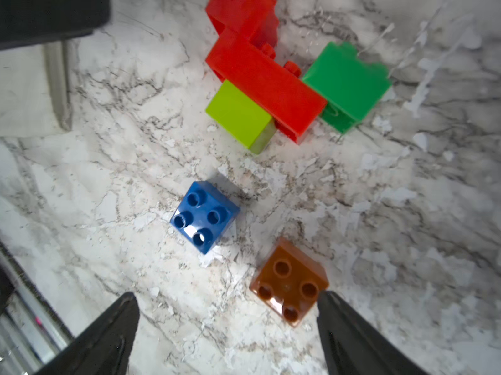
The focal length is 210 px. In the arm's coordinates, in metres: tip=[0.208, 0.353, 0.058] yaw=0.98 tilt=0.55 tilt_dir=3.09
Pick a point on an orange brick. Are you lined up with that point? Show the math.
Orange brick: pixel (289, 282)
Spot straight below the gripper: (245, 267)
Error right in the picture ~ 0.028 m
Error up in the picture ~ 0.003 m
Picture right, in the arm's axes = (cos(yaw), sin(yaw)) = (cos(0.98), sin(0.98)) = (0.557, 0.830)
Picture up, in the arm's axes = (-sin(yaw), cos(yaw)) = (-0.830, 0.557)
Move = error right * picture right + error up * picture up = 0.028 * (0.557, 0.830) + 0.003 * (-0.830, 0.557) = (0.013, 0.025) m
Goal = tip + move = (0.208, 0.353) + (0.013, 0.025) = (0.221, 0.378) m
Length of the move = sqrt(0.013**2 + 0.025**2) = 0.028 m
Lined up (within 0.02 m)? 0.028 >= 0.02, so no
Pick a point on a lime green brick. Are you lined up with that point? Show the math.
Lime green brick: pixel (232, 110)
Spot straight below the gripper: (245, 267)
Error right in the picture ~ 0.000 m
Error up in the picture ~ 0.088 m
Picture right, in the arm's axes = (cos(yaw), sin(yaw)) = (cos(0.98), sin(0.98)) = (0.557, 0.830)
Picture up, in the arm's axes = (-sin(yaw), cos(yaw)) = (-0.830, 0.557)
Move = error right * picture right + error up * picture up = 0.000 * (0.557, 0.830) + 0.088 * (-0.830, 0.557) = (-0.073, 0.049) m
Goal = tip + move = (0.208, 0.353) + (-0.073, 0.049) = (0.135, 0.402) m
Length of the move = sqrt((-0.073)**2 + 0.049**2) = 0.088 m
Lined up (within 0.02 m)? 0.088 >= 0.02, so no
